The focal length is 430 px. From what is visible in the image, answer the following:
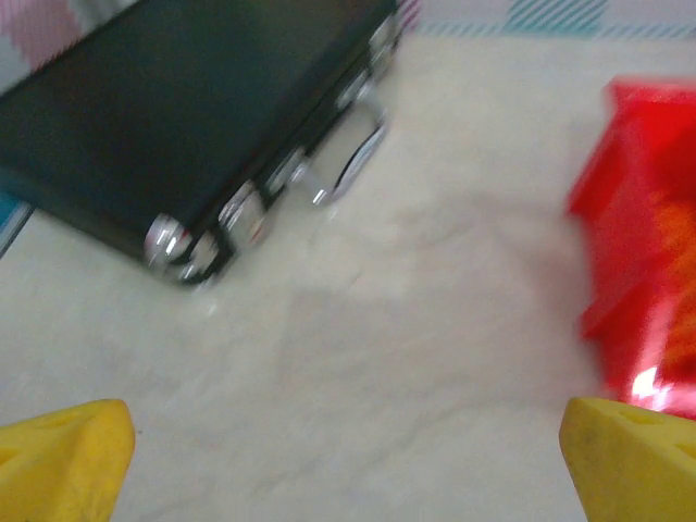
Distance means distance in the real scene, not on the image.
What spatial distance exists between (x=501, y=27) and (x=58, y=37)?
0.45 m

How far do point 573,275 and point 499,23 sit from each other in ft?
0.96

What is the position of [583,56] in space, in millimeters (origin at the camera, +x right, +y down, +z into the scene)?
(217, -185, 379)

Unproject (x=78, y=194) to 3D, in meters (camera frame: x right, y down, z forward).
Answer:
(-0.150, -0.039, 0.242)

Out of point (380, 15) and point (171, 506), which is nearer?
point (171, 506)

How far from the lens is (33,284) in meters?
0.29

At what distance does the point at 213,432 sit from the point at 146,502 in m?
0.04

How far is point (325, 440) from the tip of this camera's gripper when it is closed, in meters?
0.14

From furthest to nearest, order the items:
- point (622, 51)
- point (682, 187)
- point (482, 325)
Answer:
point (622, 51)
point (682, 187)
point (482, 325)

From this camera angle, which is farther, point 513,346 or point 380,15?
point 380,15

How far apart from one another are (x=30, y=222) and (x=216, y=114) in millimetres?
180

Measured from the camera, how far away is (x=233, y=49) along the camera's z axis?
303mm

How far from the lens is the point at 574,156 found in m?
0.32

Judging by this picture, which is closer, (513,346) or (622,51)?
(513,346)

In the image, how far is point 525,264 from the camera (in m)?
0.27

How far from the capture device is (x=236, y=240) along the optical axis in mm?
265

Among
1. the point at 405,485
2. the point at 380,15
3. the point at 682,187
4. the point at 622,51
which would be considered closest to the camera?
the point at 405,485

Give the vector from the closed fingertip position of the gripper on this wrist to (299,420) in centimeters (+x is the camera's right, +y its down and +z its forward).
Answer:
(-2.3, 5.0, 13.6)

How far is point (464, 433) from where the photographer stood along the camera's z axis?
21.9 centimetres

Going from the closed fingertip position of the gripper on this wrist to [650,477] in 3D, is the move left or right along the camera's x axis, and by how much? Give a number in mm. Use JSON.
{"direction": "right", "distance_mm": 49}

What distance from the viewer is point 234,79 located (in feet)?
0.93

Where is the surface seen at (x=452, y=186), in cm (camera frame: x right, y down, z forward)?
(8.0, -5.5, 30.8)

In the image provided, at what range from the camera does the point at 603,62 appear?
37.2 centimetres

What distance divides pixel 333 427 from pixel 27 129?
0.874 feet

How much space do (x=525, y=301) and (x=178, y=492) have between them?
218 mm

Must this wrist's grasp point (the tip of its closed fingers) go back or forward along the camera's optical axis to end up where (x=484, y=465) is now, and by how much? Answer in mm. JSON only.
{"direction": "forward", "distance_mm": 117}

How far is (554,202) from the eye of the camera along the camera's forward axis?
0.29 meters
